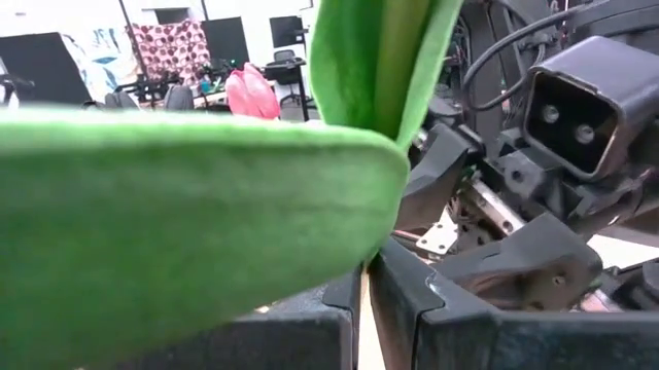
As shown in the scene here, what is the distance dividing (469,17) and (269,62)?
416.0 centimetres

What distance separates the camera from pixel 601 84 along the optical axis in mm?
138

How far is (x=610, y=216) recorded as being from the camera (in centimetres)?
17.4

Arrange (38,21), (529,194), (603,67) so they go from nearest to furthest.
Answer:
(603,67)
(529,194)
(38,21)

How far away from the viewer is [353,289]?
67 mm

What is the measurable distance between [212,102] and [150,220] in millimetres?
3685

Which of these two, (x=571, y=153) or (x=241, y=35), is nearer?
(x=571, y=153)

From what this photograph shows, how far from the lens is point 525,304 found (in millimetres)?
162

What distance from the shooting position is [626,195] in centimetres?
17.2

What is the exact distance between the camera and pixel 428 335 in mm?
54

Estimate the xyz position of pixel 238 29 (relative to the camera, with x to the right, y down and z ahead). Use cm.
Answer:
(-113.3, -191.0, 398.2)

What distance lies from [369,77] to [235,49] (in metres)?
4.416

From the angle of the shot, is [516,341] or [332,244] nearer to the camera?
[516,341]

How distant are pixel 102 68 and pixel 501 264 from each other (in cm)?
467.8

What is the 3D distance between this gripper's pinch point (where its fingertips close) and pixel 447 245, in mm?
458

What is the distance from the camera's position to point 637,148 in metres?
0.145

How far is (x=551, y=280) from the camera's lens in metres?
0.146

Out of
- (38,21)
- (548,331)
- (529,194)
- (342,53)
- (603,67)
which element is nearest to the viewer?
(548,331)

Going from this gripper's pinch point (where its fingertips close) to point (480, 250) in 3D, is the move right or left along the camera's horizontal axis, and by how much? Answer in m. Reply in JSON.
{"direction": "right", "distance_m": 0.056}

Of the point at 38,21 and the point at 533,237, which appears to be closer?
the point at 533,237

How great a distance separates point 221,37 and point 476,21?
4.163 m

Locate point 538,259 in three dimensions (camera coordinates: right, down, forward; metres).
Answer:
(0.087, 0.030, 0.141)

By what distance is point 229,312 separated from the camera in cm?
5.4

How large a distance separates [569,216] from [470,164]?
0.056 m

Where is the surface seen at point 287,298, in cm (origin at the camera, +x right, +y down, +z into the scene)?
(-0.8, 2.0, 6.2)

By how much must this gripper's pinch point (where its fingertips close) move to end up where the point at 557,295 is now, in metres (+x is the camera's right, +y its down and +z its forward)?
(0.090, 0.029, 0.038)

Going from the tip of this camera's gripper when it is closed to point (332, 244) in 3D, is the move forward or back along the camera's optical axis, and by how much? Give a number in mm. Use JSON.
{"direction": "back", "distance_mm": 45}
